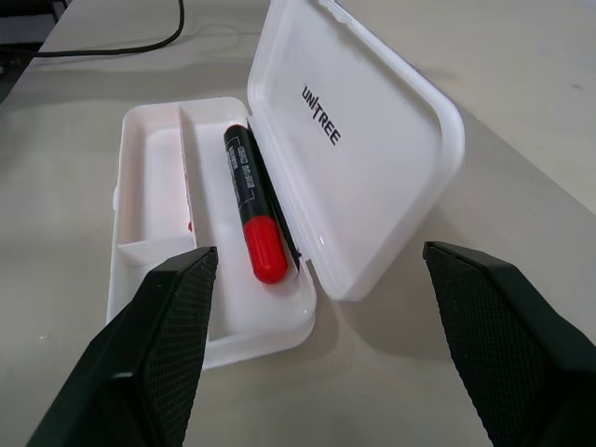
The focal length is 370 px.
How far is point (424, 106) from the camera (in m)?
0.109
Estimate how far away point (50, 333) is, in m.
0.150
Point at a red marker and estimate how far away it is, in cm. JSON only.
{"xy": [262, 233], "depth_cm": 17.1}
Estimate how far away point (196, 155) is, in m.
0.232
